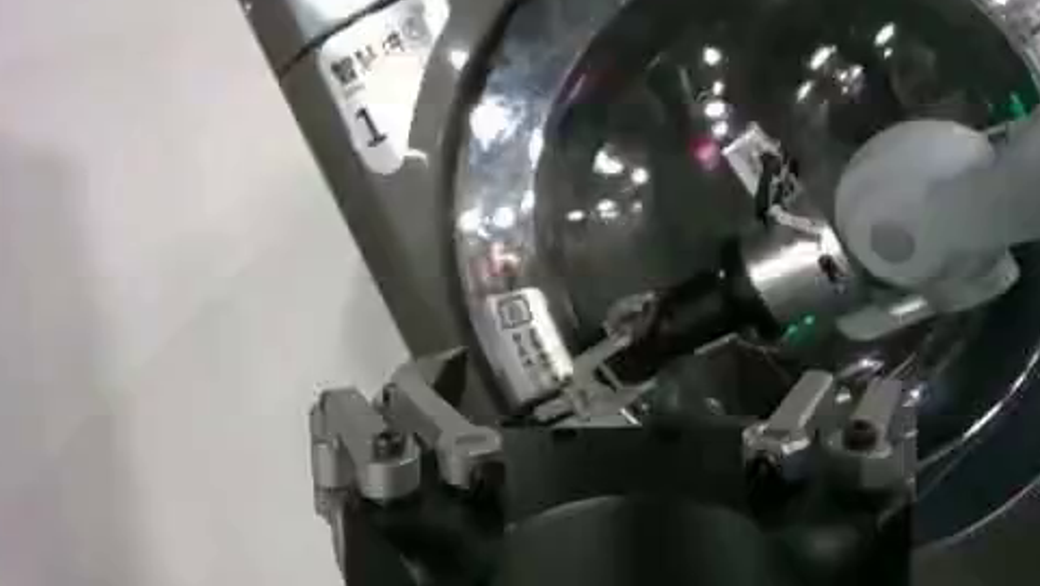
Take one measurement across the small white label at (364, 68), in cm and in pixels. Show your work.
True size ≈ 9.0 cm
Edge pixels: (319, 56), (419, 84)
Size in the image = √((419 - 319)² + (84 - 56)²) = 104 px
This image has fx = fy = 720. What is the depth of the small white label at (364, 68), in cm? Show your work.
Distance = focal length × true size / size in the image = 720 × 9.0 / 104 = 62.3 cm
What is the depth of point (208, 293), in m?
1.310
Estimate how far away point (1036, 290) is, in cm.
64.8
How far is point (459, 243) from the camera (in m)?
0.608
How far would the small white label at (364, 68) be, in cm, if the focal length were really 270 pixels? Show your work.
Distance = focal length × true size / size in the image = 270 × 9.0 / 104 = 23.4 cm
